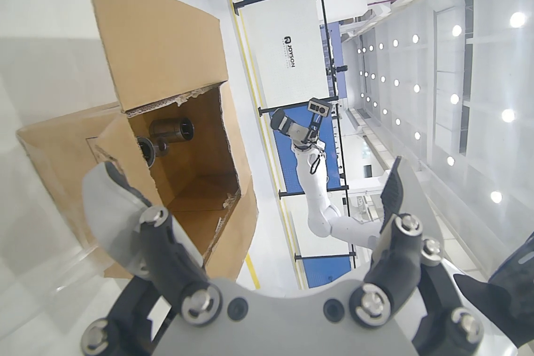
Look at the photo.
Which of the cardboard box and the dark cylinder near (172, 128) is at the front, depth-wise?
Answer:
The cardboard box, I think.
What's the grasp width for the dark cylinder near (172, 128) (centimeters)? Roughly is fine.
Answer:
The dark cylinder near (172, 128): about 5 cm.
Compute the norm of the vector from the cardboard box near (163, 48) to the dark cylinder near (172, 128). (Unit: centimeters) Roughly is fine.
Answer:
Somewhere around 21 cm.
